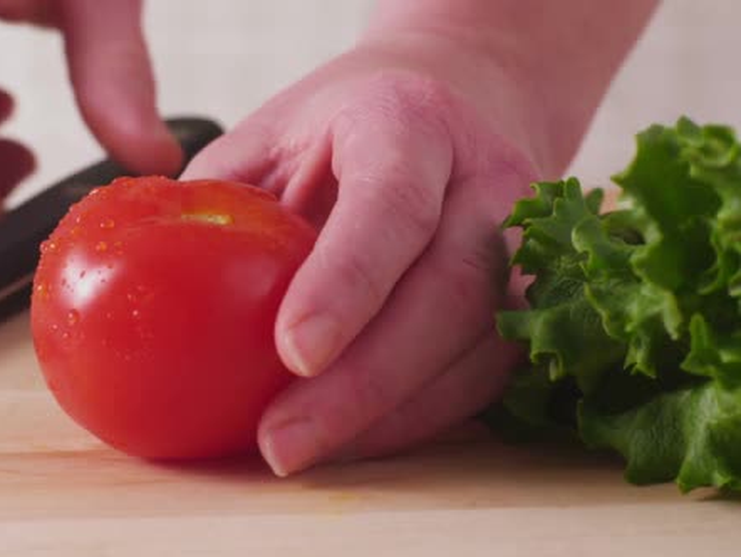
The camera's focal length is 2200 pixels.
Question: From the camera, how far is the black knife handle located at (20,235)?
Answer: Its depth is about 728 mm.

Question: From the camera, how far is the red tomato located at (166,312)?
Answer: Its depth is about 516 mm.

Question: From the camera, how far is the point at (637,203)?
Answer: Its depth is about 494 mm.

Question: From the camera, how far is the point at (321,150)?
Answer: Its depth is about 582 mm.

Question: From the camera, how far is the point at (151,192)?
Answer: Its depth is about 544 mm.

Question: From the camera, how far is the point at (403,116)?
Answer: Its depth is about 574 mm.

